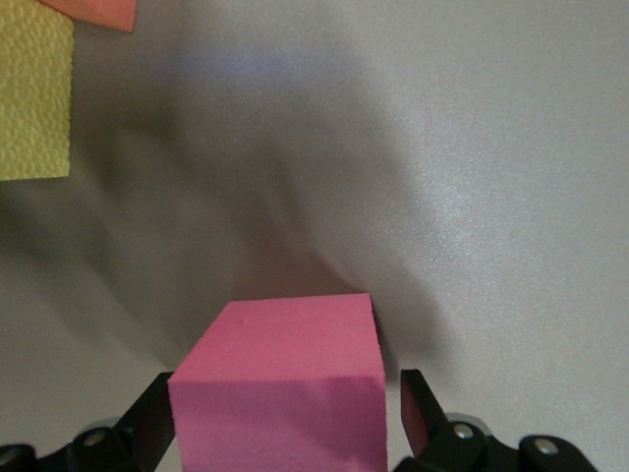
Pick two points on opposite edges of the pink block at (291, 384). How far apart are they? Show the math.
True span ≈ 5.7 cm
Edge pixels: (169, 388), (383, 382)
Span in the image = √((383 − 169)² + (388 − 382)²) = 214 px
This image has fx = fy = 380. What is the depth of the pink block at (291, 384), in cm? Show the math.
Depth = focal length × true span ÷ span in the image = 380 × 5.7 ÷ 214 = 10.1 cm
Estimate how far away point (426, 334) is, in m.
0.154
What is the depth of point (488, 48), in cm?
13.1
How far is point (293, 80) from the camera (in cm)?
13.9
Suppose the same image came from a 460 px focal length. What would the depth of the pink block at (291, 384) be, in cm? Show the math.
Depth = focal length × true span ÷ span in the image = 460 × 5.7 ÷ 214 = 12.3 cm
